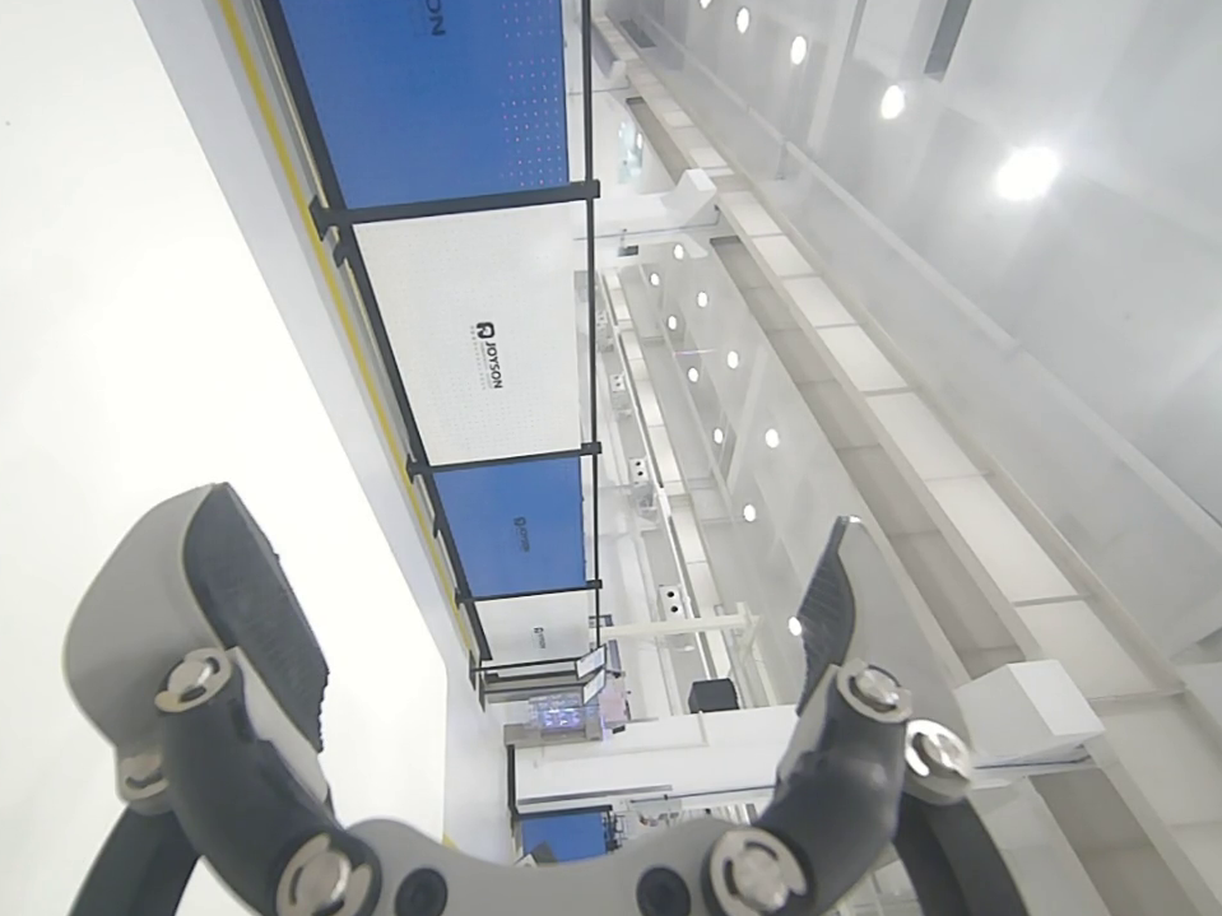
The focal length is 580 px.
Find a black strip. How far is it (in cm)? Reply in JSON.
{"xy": [571, 193], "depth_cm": 210.7}
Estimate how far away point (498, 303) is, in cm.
229.2
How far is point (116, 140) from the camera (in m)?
0.31
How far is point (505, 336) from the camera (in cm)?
237.8
